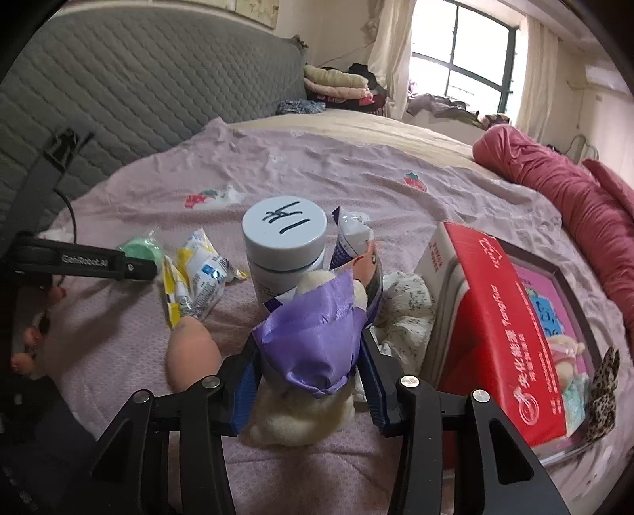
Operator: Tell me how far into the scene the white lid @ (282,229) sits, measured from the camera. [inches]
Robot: Roughly 5 inches.
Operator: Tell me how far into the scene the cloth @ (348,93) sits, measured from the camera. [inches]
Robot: Roughly 58 inches.
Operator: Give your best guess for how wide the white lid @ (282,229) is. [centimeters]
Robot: Roughly 4 centimeters.
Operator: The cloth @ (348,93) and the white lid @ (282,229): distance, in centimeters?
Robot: Roughly 190 centimeters.
